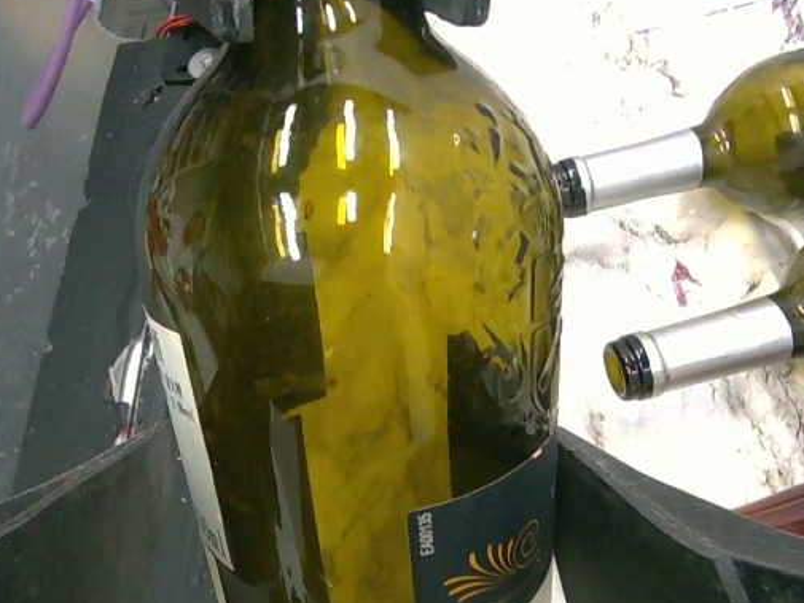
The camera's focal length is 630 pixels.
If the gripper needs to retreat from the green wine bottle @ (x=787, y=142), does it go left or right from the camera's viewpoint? left
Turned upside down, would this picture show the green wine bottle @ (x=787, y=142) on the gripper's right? no
